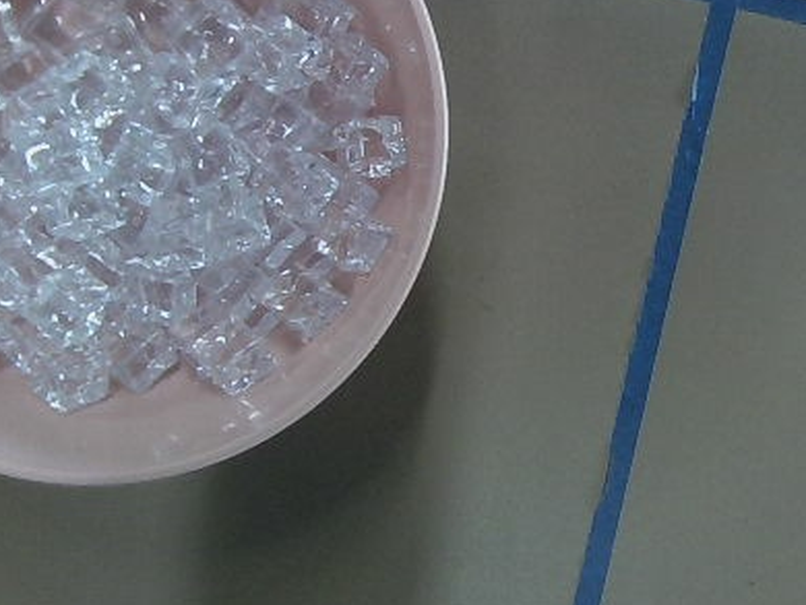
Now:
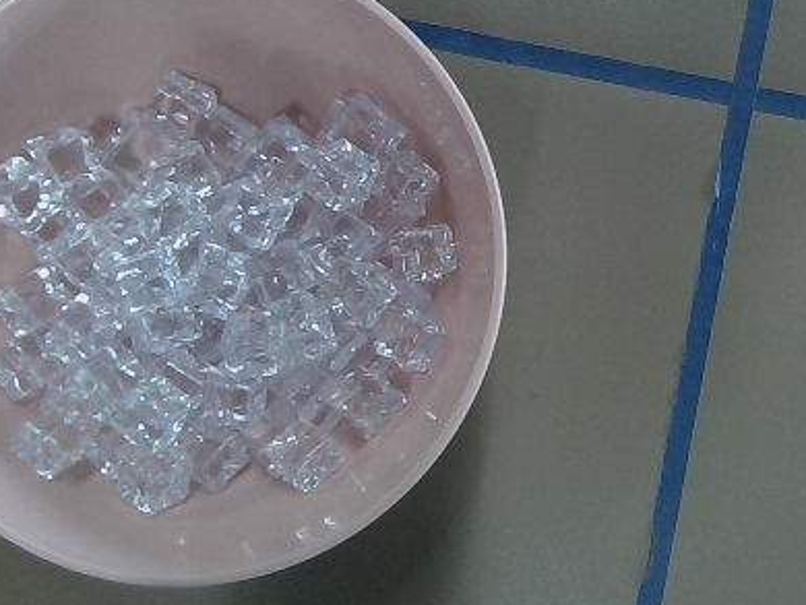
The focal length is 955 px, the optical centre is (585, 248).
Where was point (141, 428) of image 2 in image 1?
[54, 319]
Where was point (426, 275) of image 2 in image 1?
[373, 171]
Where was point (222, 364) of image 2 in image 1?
[146, 255]
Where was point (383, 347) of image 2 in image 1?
[323, 246]
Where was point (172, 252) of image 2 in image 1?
[91, 130]
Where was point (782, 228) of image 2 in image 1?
[762, 137]
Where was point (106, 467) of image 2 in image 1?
[19, 360]
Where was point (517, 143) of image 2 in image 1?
[480, 35]
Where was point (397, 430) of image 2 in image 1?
[335, 332]
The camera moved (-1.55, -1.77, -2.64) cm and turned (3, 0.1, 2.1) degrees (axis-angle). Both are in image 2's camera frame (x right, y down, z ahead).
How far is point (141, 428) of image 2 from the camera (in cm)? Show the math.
Match in image 1: (54, 319)
Lens distortion: small
Corrected for the turn = (54, 319) rotated by (-3, -0.1, -2.1) degrees = (53, 389)
Shift in x = 53 - 141 = -88 px
Pixels from centre = 53 - 585 = -532 px
Depth = (focal length * move right - pixels from centre * move ahead) / shift = (955 * (-1.55) - (-532) * (-2.64)) / (-88) = (-1480.25 - 1404.48) / (-88) = -2884.73 / (-88) = 32.8 cm
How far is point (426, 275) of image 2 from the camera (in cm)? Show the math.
Match in image 1: (373, 171)
Lens distortion: small
Corrected for the turn = (373, 171) rotated by (-3, -0.1, -2.1) degrees = (370, 229)
Shift in x = 370 - 426 = -56 px
Pixels from centre = 370 - 585 = -215 px
Depth = (focal length * move right - pixels from centre * move ahead) / shift = (955 * (-1.55) - (-215) * (-2.64)) / (-56) = (-1480.25 - 567.6) / (-56) = -2047.85 / (-56) = 36.6 cm
